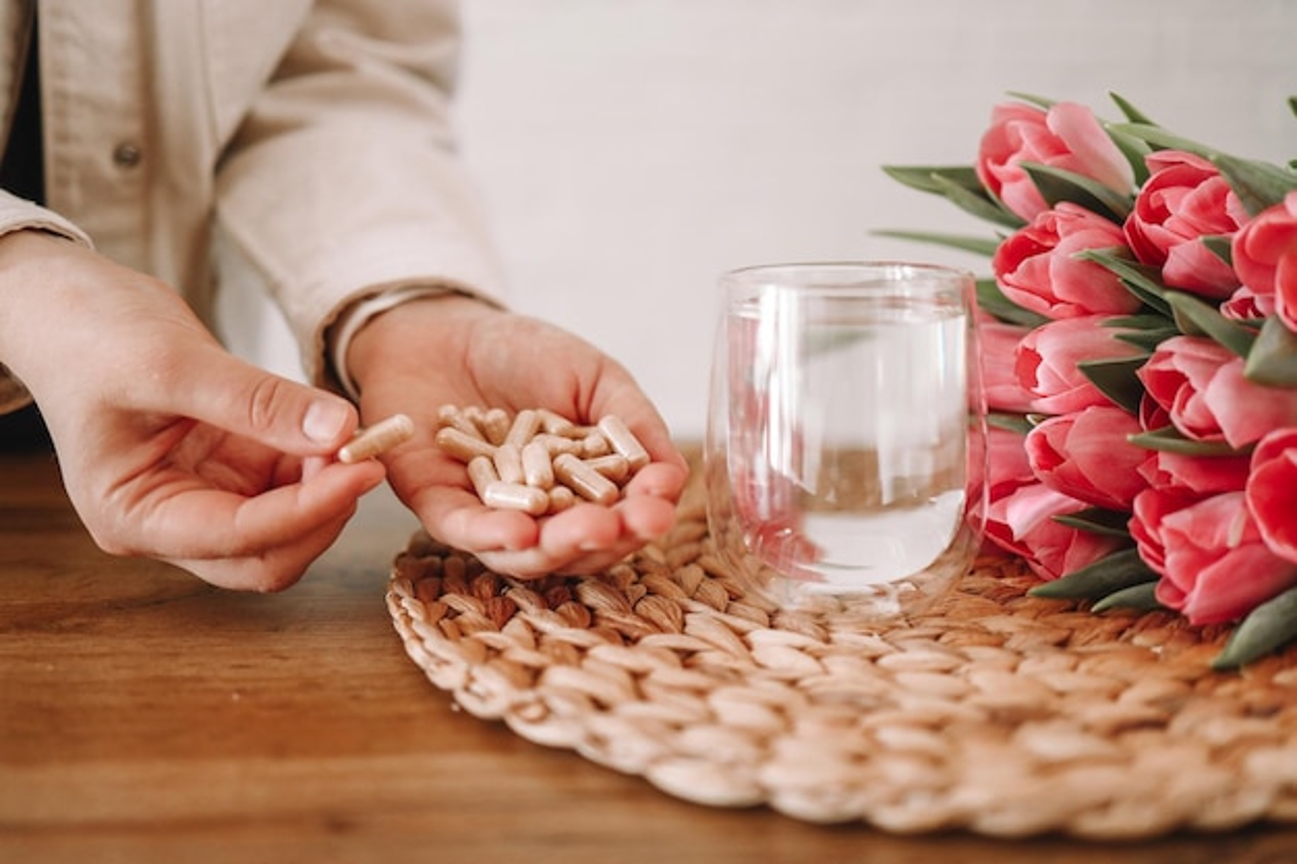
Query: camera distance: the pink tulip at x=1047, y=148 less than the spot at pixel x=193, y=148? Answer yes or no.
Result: yes
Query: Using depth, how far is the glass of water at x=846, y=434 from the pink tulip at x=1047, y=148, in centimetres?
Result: 13.2 cm
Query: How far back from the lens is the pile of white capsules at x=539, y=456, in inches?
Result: 25.5 in
